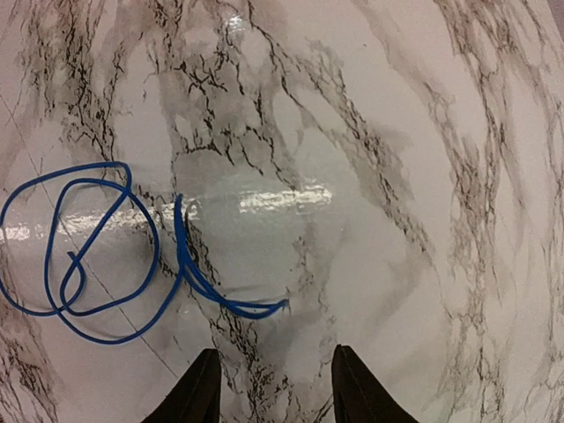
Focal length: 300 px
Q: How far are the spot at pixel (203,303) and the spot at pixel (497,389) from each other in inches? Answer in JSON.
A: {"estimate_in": 8.8}
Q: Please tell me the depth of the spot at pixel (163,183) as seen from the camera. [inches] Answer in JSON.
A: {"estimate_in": 4.8}
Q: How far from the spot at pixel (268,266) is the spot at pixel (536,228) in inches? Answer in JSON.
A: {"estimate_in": 7.8}
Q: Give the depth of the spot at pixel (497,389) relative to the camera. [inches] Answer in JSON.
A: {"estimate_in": 6.3}
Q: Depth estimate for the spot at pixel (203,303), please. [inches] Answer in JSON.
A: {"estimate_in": 4.9}
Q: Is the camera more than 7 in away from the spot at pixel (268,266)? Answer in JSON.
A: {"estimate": false}
